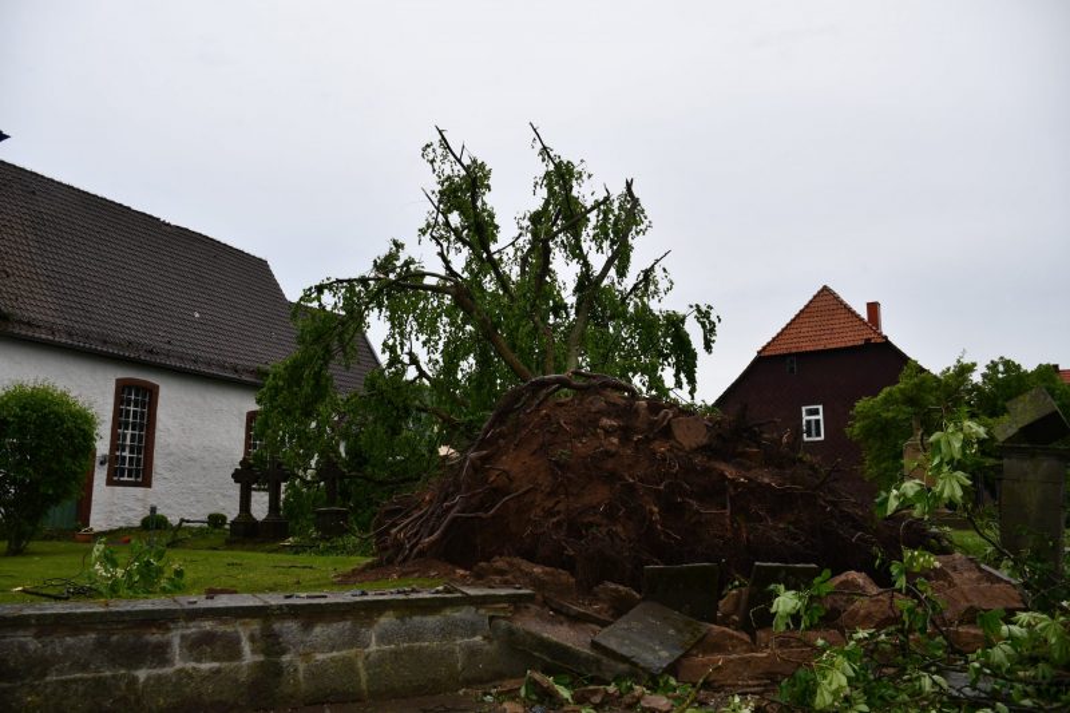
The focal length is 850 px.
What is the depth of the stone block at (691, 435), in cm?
712.1
